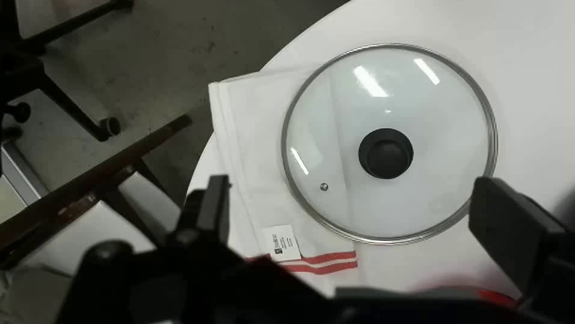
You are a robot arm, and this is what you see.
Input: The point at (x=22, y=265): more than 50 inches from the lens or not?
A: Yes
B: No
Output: B
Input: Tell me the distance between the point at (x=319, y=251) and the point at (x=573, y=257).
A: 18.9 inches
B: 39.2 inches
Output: A
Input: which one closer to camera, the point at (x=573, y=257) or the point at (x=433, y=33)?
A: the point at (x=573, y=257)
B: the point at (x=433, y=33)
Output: A
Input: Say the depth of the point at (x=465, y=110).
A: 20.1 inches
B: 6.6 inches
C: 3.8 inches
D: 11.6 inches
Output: A
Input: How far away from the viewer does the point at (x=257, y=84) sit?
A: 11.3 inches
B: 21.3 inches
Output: B
